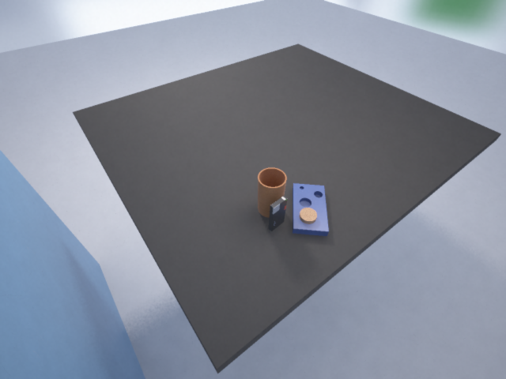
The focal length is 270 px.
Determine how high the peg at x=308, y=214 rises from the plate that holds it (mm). 11 millimeters.
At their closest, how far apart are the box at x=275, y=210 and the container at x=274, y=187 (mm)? 10 millimeters.
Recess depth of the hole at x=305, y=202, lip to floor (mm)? 12 millimeters.
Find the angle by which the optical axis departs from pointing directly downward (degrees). 42°.
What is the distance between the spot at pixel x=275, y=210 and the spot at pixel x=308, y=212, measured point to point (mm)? 98 millimeters.
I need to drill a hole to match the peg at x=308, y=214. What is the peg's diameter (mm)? 39 millimeters.
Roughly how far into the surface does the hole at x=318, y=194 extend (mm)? 14 millimeters.
